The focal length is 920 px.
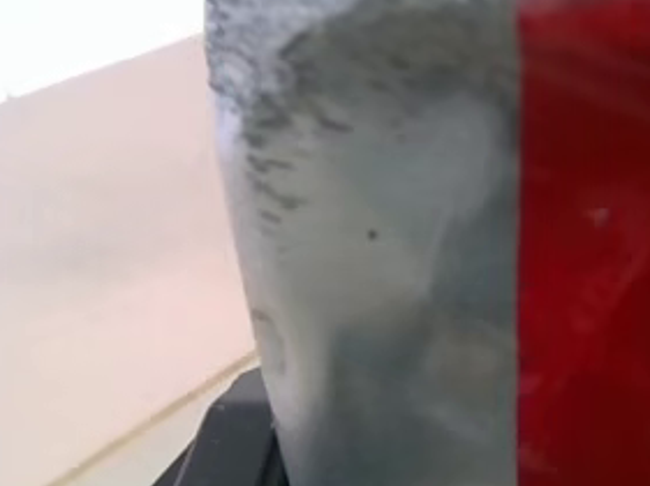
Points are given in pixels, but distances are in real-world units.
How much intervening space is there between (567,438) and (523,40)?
0.025m

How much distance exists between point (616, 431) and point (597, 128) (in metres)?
0.019

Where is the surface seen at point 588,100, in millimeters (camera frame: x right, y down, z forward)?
(16, -9, 55)

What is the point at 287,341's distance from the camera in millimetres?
62

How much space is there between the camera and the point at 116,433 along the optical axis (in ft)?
0.887

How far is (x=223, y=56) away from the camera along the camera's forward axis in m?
0.063

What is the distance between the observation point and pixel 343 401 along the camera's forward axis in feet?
0.198

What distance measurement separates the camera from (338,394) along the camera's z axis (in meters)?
0.060

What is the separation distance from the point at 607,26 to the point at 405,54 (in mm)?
12

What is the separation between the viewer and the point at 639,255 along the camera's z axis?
0.180 feet

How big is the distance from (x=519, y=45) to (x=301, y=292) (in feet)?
0.068

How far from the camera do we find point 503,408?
0.182 ft

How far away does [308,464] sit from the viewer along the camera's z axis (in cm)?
6.5

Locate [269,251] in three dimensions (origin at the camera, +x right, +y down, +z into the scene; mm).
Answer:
(-3, 1, 61)

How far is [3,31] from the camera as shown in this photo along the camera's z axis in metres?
0.653

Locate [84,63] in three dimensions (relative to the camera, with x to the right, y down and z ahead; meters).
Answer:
(-0.166, -0.125, 0.695)
